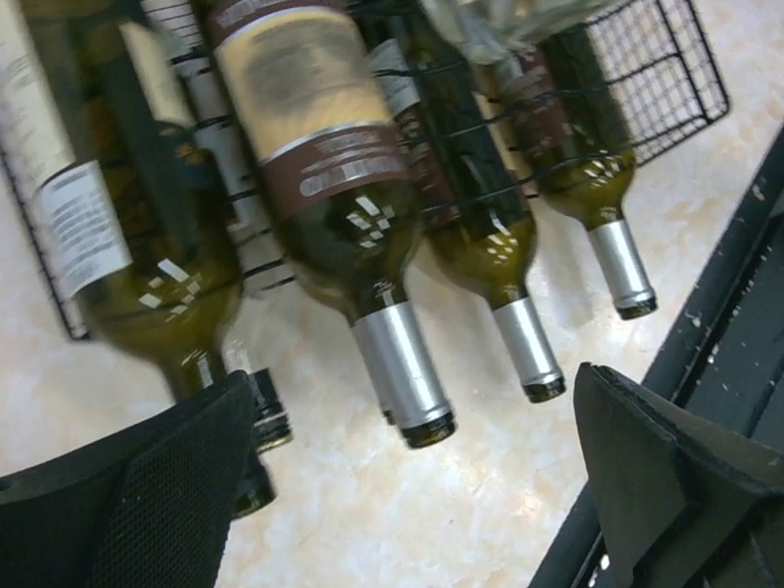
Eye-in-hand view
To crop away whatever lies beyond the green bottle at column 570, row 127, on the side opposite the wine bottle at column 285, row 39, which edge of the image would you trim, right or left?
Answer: right
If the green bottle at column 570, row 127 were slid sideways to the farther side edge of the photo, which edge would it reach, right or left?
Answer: left
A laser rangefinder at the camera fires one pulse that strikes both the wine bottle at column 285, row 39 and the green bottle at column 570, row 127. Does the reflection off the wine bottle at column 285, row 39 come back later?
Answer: no
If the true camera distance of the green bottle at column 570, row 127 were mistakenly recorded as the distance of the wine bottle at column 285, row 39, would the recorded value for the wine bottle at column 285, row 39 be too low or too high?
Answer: too high
